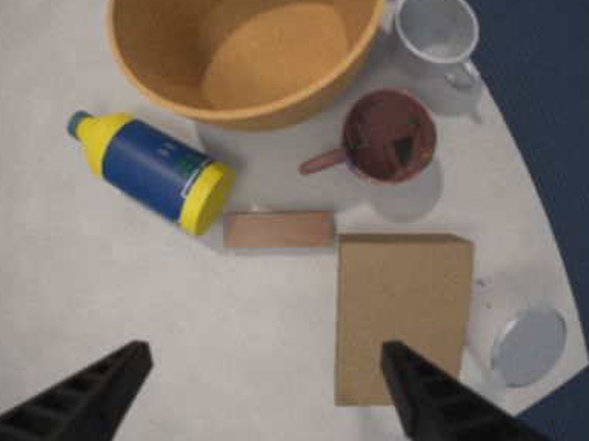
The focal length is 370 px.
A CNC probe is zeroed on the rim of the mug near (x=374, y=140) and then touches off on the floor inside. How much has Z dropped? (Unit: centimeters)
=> about 6.8 centimeters
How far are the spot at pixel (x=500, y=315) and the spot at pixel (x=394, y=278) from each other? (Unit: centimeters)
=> about 9.4 centimeters
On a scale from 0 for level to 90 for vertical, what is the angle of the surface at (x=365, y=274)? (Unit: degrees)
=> about 0 deg
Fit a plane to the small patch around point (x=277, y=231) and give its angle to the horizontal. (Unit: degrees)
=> about 0 deg
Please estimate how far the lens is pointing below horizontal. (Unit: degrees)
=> about 82 deg
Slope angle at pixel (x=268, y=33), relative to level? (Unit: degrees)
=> about 0 deg
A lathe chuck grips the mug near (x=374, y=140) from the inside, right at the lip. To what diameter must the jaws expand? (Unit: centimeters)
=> about 7.3 centimeters
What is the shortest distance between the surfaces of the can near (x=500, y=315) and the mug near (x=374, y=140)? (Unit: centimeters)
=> about 13.0 centimeters
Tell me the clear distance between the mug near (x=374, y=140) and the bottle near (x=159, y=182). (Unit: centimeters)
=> about 6.0 centimeters
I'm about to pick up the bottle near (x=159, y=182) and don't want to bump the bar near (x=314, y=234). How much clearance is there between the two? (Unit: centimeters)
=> about 0.7 centimeters
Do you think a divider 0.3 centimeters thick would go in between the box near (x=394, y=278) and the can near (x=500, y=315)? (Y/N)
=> Y
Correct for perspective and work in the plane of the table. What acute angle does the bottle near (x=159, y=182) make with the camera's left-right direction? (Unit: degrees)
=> about 28 deg
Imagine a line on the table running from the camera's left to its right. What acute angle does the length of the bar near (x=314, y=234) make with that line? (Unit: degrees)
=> about 2 deg
